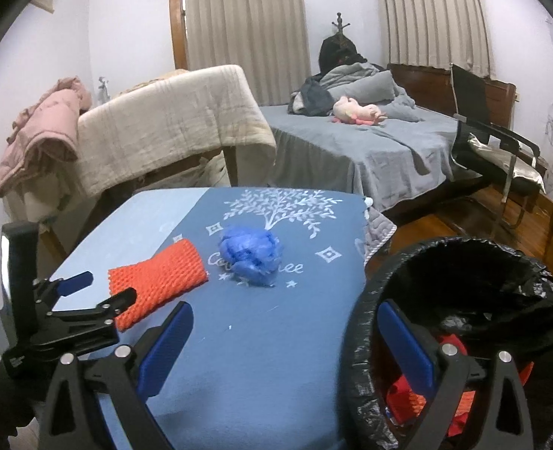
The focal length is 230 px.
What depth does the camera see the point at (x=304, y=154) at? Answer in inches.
Roughly 42.3in from the viewpoint.

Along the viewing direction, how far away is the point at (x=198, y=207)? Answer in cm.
Estimated at 43.4cm.

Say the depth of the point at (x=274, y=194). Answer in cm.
Roughly 43.2cm from the viewpoint.

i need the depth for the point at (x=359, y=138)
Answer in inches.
Close to 34.6in.

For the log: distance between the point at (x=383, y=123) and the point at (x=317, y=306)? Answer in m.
About 1.231m.

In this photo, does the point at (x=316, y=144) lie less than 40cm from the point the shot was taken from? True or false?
False

